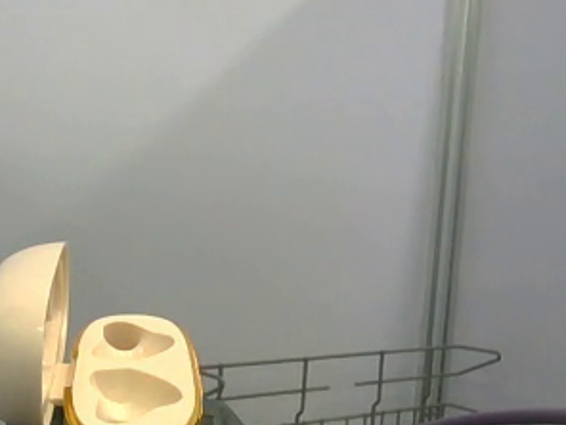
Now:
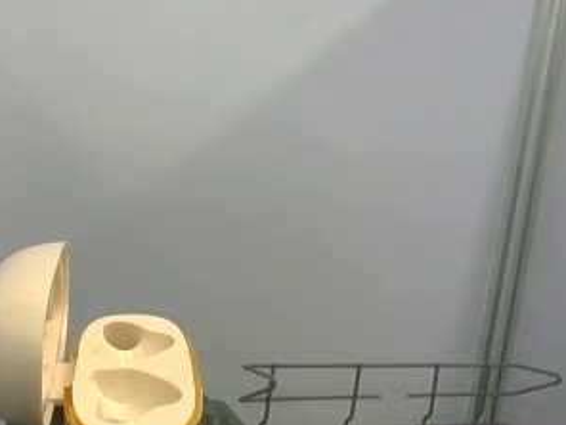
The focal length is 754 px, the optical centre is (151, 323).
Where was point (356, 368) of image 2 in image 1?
[303, 361]
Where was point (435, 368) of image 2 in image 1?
[380, 355]
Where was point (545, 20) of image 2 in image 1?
[458, 10]
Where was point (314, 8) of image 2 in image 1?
[235, 11]
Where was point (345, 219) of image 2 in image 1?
[281, 216]
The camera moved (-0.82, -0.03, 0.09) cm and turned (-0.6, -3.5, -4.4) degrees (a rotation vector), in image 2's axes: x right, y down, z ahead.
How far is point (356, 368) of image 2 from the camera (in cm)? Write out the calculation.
Same point in image 1: (303, 361)
Lens distortion: small
With the camera's turn undone = (303, 361) rotated by (0.6, 3.5, 4.4) degrees = (348, 367)
Parallax in x = 348 - 356 = -8 px, too small to triangulate
Estimated depth ≈ 91.3 cm
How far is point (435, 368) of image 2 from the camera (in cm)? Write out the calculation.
Same point in image 1: (380, 355)
Lens distortion: small
With the camera's turn undone = (380, 355) rotated by (0.6, 3.5, 4.4) degrees = (428, 367)
Parallax in x = 428 - 435 = -7 px, too small to triangulate
Estimated depth ≈ 96.5 cm
